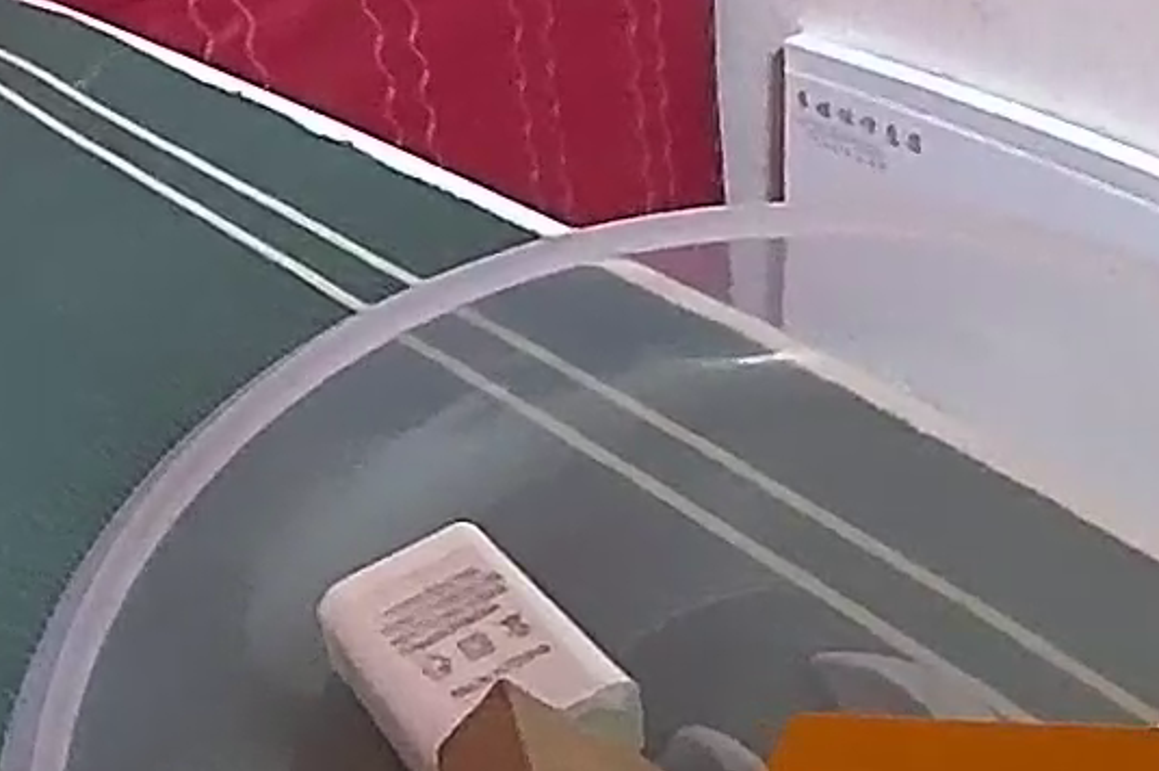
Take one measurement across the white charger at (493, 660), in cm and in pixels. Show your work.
Physical span: about 3.1 cm
Endpoints: (387, 737), (563, 611)
Span in pixels = sqrt((563 - 387)^2 + (737 - 611)^2) = 216 px
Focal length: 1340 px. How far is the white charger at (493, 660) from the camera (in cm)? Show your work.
Depth = focal length * physical span / span in pixels = 1340 * 3.1 / 216 = 19.2 cm
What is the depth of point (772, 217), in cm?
24.6
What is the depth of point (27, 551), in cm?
24.7
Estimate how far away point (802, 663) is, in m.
0.205
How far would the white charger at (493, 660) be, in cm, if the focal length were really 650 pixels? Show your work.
Depth = focal length * physical span / span in pixels = 650 * 3.1 / 216 = 9.3 cm
